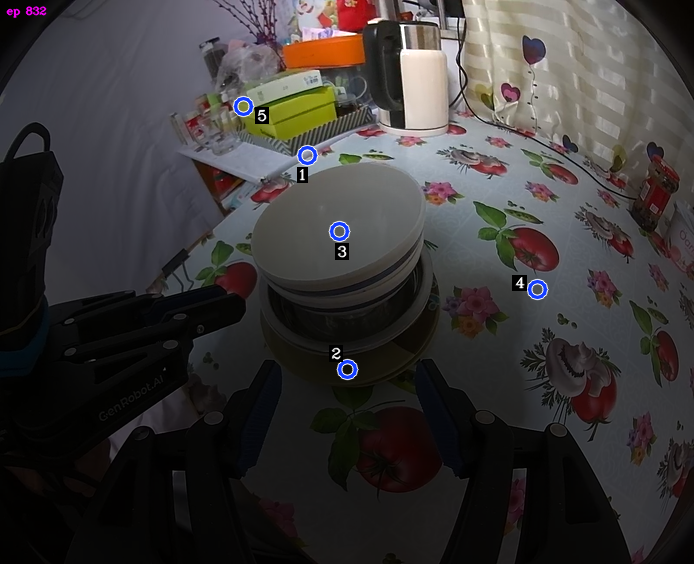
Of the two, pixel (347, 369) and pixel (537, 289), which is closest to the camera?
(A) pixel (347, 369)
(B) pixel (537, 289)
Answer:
(A) pixel (347, 369)
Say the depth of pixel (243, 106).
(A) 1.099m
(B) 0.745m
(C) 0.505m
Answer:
(C) 0.505m
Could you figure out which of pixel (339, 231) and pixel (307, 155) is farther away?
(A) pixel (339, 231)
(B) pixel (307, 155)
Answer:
(B) pixel (307, 155)
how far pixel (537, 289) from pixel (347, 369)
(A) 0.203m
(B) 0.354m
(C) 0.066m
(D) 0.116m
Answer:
(A) 0.203m
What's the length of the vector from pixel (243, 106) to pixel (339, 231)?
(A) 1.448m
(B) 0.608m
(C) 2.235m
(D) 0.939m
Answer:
(B) 0.608m
